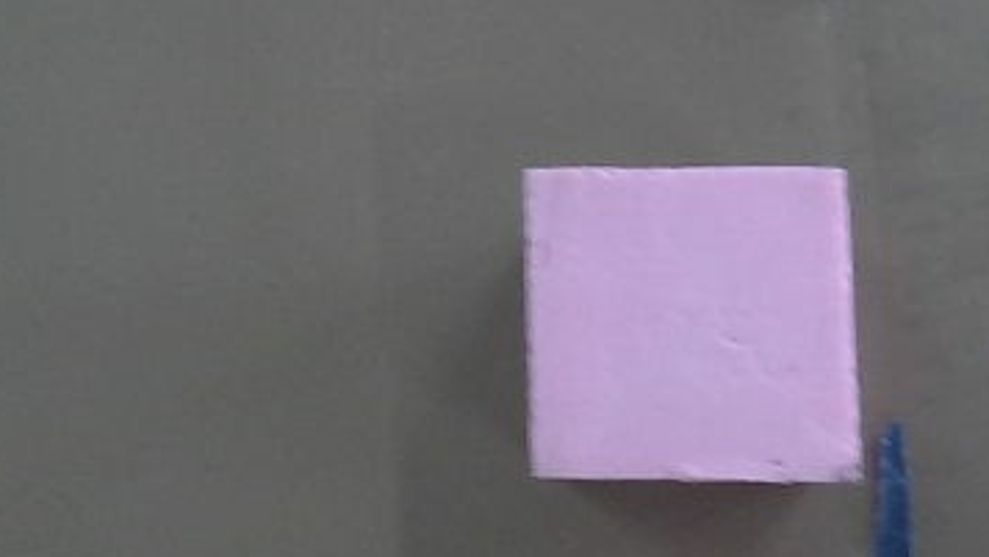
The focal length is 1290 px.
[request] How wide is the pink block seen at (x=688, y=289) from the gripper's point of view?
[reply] Around 0.062 meters.
